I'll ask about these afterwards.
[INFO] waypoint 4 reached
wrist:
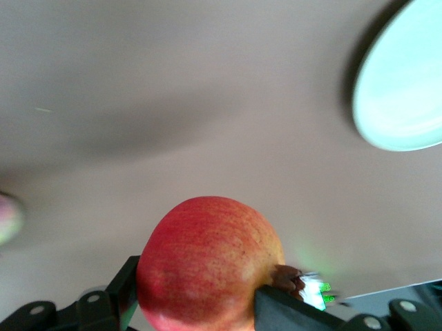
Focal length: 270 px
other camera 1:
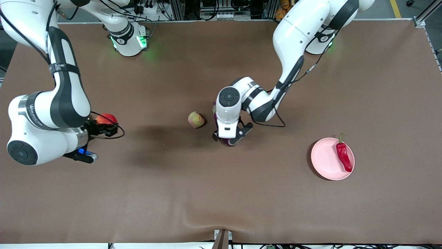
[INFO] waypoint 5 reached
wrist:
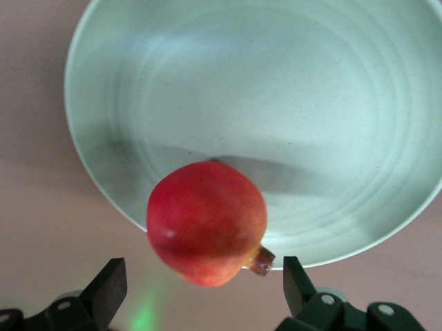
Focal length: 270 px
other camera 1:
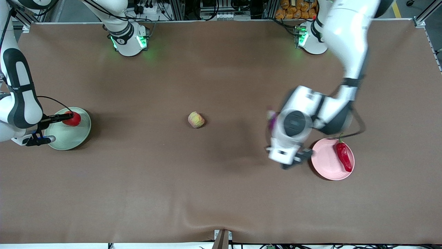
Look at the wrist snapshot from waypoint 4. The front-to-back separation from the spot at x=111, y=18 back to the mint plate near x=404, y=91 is 81 millimetres.
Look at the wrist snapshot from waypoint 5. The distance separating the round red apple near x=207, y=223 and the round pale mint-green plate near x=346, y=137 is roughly 100 millimetres.
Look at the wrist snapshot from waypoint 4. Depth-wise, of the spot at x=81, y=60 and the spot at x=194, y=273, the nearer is the spot at x=194, y=273.
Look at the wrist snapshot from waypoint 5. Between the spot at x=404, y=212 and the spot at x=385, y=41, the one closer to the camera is the spot at x=385, y=41.
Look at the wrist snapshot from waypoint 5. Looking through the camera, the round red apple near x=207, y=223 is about 165 millimetres away.
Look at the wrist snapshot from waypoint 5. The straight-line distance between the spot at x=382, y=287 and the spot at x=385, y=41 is 235 millimetres.
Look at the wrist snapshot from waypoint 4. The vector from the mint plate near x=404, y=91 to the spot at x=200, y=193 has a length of 320 millimetres.
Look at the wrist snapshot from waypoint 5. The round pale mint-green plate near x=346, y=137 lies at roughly 163 millimetres from the camera.
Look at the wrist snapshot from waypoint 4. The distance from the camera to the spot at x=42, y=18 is 258 millimetres.
